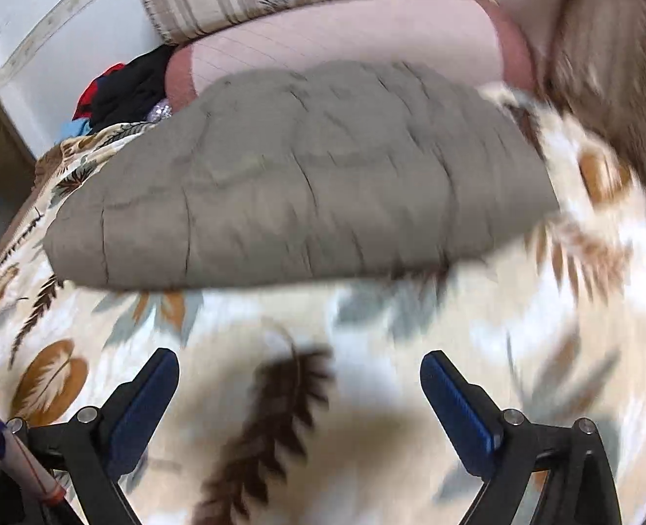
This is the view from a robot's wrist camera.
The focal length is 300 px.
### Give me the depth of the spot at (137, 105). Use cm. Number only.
57

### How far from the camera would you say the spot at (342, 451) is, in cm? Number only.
17

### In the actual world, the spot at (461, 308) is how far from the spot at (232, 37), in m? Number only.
0.62

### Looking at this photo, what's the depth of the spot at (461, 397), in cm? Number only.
8

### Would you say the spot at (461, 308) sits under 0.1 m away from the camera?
no

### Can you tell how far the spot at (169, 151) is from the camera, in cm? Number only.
25

